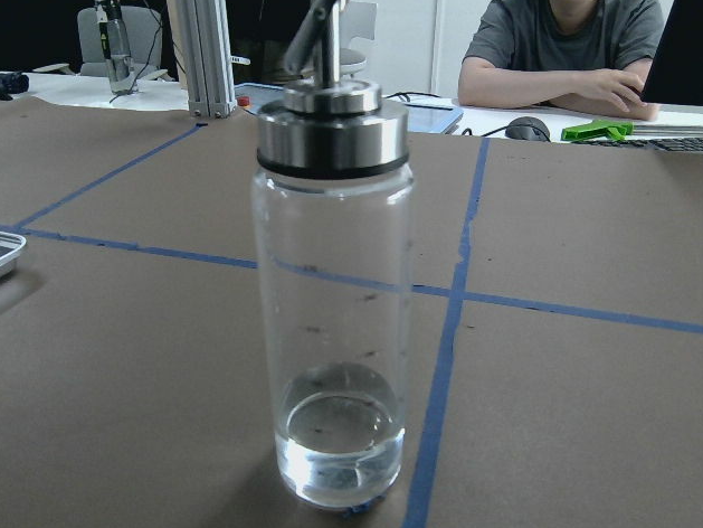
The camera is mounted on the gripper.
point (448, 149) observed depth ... 0.668 m.
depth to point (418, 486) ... 0.238 m.
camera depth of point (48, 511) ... 0.225 m.
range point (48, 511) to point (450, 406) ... 0.197 m.
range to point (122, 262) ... 0.413 m.
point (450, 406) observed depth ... 0.281 m.
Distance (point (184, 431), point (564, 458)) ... 0.190 m.
